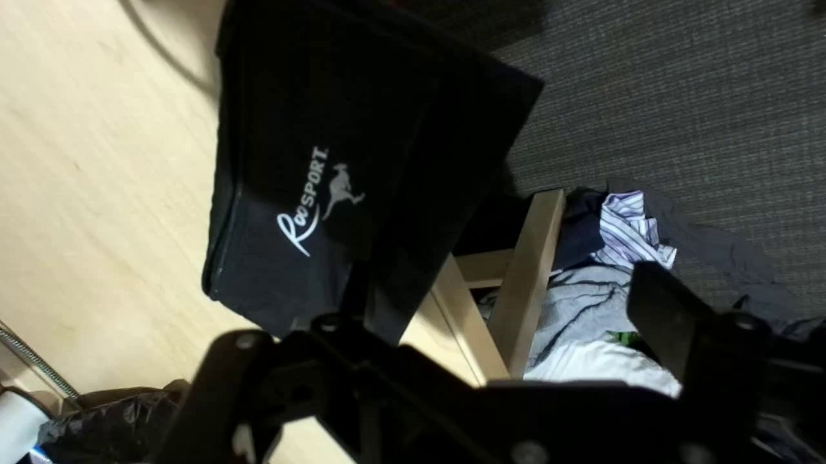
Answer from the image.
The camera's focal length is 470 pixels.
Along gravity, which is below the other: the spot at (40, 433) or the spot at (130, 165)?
the spot at (130, 165)
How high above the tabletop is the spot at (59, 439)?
about 0.044 m
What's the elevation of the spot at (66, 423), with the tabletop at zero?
about 0.034 m
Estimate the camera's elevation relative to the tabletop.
about 0.148 m
